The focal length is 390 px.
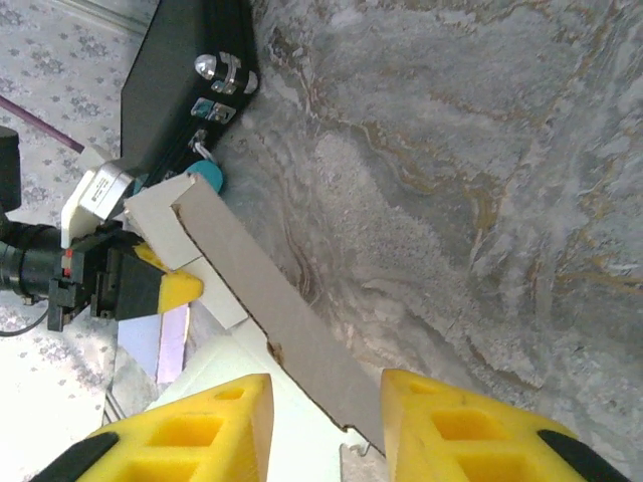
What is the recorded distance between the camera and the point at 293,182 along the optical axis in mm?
340

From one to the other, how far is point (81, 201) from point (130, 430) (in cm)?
26.9

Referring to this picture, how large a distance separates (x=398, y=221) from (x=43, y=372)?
77.1 cm

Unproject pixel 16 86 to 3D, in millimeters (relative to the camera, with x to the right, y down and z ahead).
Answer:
(-527, -266, 669)

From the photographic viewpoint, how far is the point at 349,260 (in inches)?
10.94

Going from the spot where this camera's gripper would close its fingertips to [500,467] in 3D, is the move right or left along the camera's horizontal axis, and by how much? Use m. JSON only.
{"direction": "right", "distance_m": 0.026}

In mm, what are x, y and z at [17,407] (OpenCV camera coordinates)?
(-544, 295, 692)

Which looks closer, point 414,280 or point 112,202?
point 414,280

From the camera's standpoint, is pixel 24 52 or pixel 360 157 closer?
pixel 360 157

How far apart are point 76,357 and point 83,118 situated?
1.493 ft

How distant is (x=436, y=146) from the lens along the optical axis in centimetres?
23.0

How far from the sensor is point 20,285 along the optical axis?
302 millimetres

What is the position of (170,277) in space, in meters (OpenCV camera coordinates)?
(-0.122, 0.029, 0.313)

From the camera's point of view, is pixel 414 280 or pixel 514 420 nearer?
pixel 514 420

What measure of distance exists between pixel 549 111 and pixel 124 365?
755 millimetres

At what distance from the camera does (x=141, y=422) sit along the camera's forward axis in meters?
0.069

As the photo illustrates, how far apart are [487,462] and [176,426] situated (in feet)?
0.175

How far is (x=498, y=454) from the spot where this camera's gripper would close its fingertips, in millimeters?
43

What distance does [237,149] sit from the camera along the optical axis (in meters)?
0.430

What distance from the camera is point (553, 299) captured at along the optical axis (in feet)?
0.570

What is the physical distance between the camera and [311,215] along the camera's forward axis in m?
0.316

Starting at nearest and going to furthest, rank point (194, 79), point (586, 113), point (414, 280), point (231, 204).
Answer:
point (586, 113) → point (414, 280) → point (194, 79) → point (231, 204)

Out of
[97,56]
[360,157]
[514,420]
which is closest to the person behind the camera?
[514,420]

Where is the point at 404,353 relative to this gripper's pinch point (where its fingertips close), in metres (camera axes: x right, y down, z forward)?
(0.047, 0.032, 0.140)

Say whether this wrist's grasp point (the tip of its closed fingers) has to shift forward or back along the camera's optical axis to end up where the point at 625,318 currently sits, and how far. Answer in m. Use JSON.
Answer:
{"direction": "forward", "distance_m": 0.060}

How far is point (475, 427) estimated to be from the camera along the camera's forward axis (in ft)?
0.236

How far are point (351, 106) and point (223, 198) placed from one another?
21.1cm
